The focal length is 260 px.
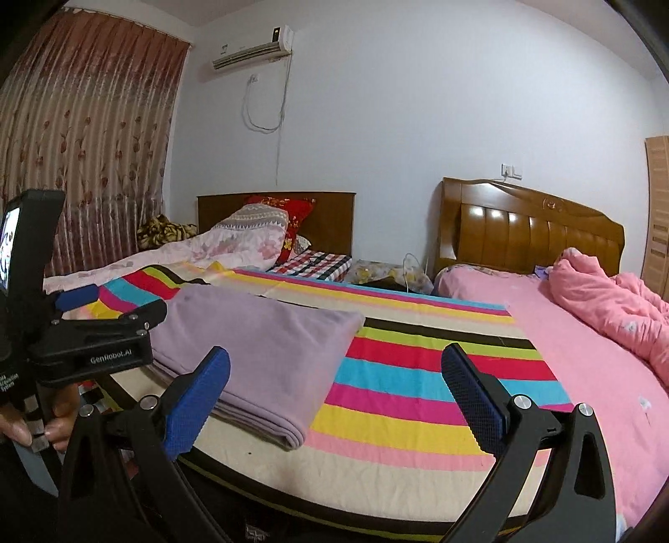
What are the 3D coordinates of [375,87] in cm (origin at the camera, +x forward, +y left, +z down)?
(154.1, -29.0, -141.7)

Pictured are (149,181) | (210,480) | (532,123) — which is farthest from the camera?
(149,181)

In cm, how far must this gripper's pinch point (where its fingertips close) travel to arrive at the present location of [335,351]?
23.1

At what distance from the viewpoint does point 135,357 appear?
0.378 ft

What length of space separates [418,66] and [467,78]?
39.0 centimetres

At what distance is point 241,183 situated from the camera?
2.010 metres

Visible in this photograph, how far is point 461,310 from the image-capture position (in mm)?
586

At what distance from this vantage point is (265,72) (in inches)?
66.34

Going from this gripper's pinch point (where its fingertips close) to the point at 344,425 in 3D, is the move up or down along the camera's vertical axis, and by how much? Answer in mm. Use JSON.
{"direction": "down", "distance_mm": 129}

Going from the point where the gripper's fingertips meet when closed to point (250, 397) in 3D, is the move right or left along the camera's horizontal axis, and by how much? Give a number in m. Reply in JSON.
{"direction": "left", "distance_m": 0.091}

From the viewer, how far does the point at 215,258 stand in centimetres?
127.7

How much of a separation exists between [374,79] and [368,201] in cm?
99.3

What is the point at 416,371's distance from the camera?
35.8 cm

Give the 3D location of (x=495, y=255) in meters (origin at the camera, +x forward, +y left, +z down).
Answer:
(1.458, -1.031, -0.134)

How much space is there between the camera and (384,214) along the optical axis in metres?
1.785

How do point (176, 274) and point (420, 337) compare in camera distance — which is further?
point (176, 274)

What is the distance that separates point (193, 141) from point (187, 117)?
333mm

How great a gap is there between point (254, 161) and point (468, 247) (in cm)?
177.9

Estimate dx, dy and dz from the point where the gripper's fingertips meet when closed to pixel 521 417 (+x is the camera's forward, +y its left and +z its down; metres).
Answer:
(-0.073, -0.057, 0.008)

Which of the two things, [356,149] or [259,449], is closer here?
[259,449]

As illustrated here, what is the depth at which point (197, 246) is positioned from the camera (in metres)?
1.578

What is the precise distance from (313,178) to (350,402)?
1.805m

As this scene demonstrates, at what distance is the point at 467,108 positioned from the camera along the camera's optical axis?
55.48 inches

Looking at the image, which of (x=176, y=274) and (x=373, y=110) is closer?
(x=176, y=274)

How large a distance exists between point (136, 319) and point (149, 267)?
27.30 inches

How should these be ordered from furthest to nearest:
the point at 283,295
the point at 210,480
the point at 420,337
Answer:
the point at 283,295
the point at 420,337
the point at 210,480

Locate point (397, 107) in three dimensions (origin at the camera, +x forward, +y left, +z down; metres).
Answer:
(1.550, -0.441, -1.220)
